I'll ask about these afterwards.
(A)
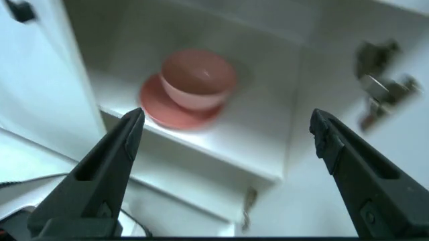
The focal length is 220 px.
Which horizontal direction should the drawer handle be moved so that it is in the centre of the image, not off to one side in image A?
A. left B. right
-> B
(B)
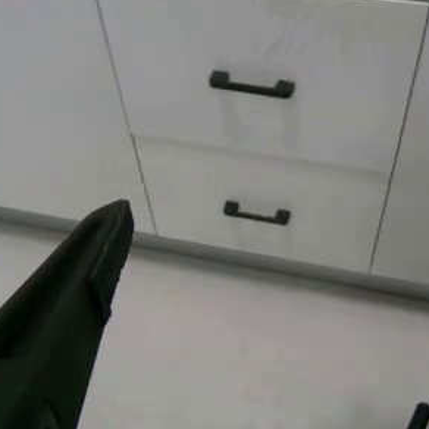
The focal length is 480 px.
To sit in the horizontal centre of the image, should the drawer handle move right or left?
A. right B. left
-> B
